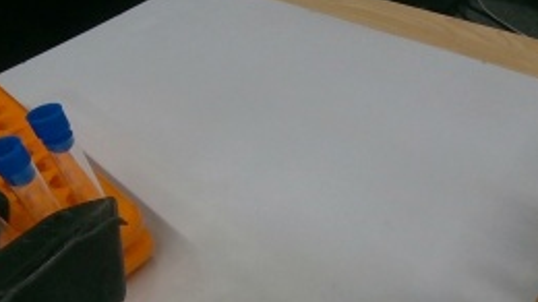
Question: how long the blue cap located at column 48, row 118 is?
Answer: approximately 2 cm

Question: Let me know the depth of the blue-capped tube located at column 5, row 154.
Answer: approximately 19 cm

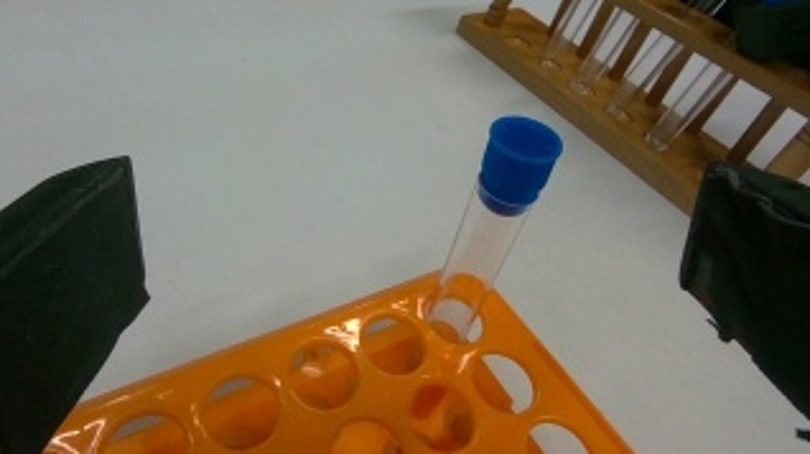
Question: Let me know the depth of the wooden rack.
Answer: approximately 41 cm

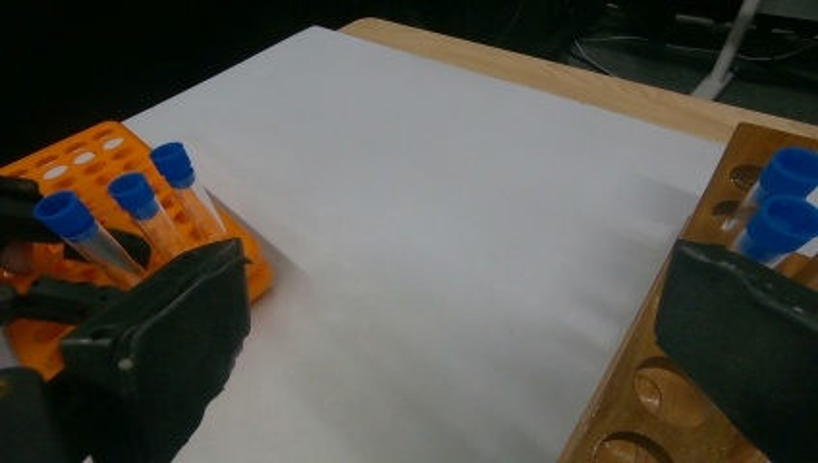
Question: Let me know the depth of the blue-capped tube located at column 60, row 211.
Answer: approximately 17 cm

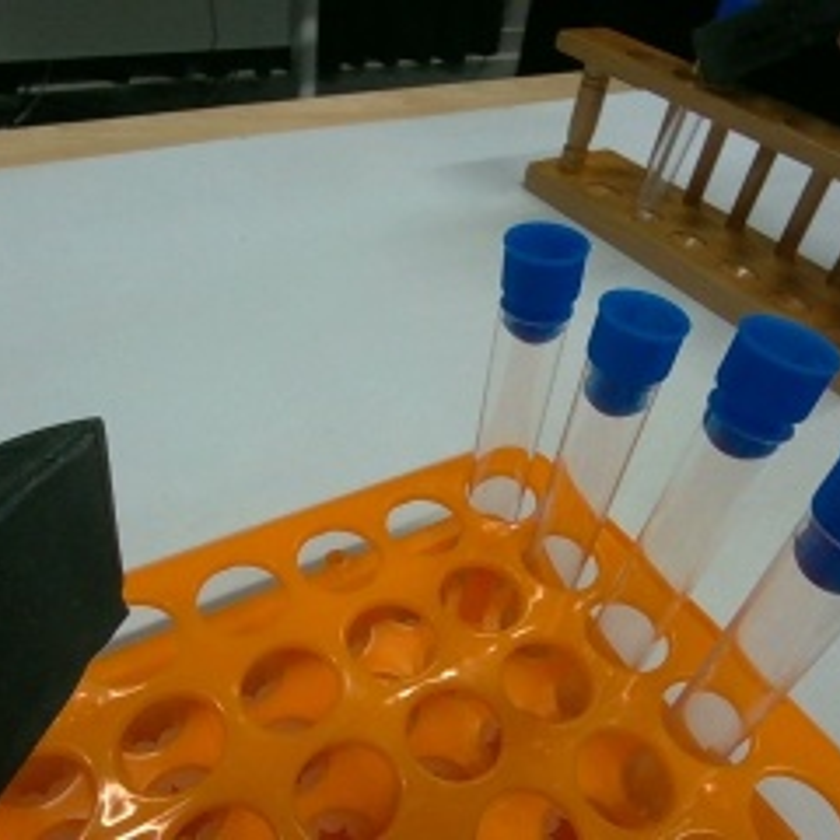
Question: Let me know the depth of the wooden tube rack located at column 740, row 271.
Answer: approximately 37 cm

